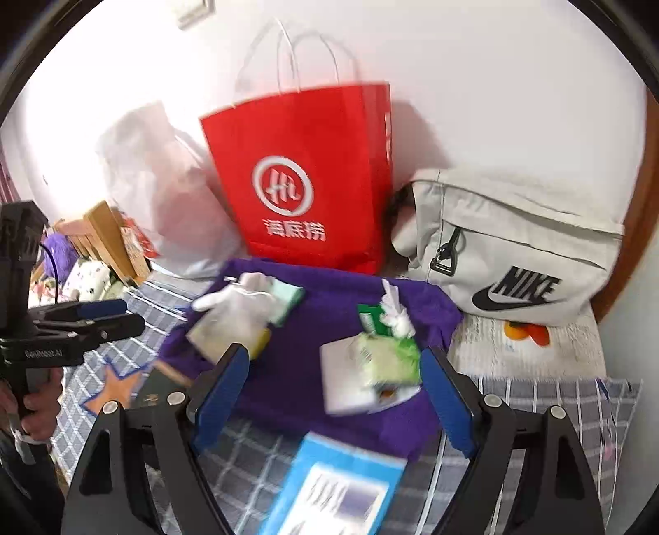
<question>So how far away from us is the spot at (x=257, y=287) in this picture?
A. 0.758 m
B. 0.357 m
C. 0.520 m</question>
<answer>B. 0.357 m</answer>
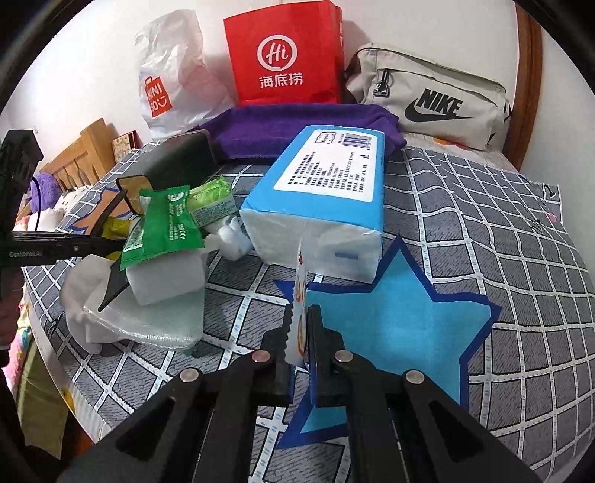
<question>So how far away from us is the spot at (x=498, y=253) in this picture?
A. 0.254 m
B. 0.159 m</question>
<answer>B. 0.159 m</answer>
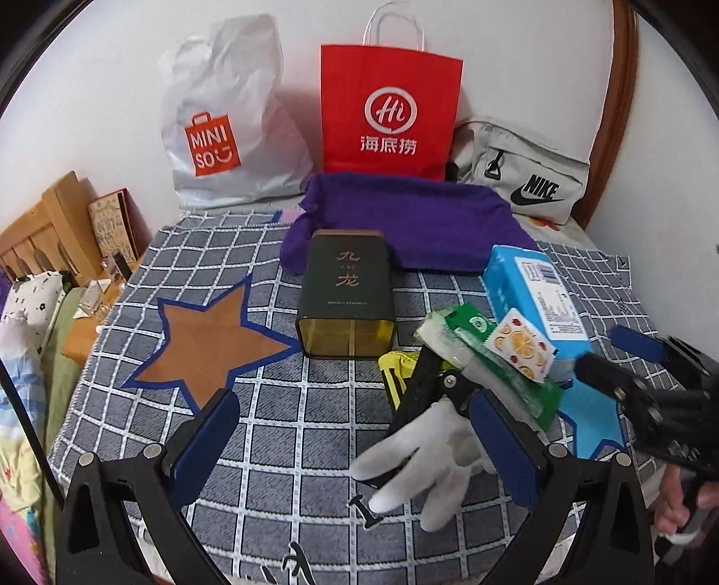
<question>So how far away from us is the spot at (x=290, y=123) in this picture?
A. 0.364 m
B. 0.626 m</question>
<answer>A. 0.364 m</answer>
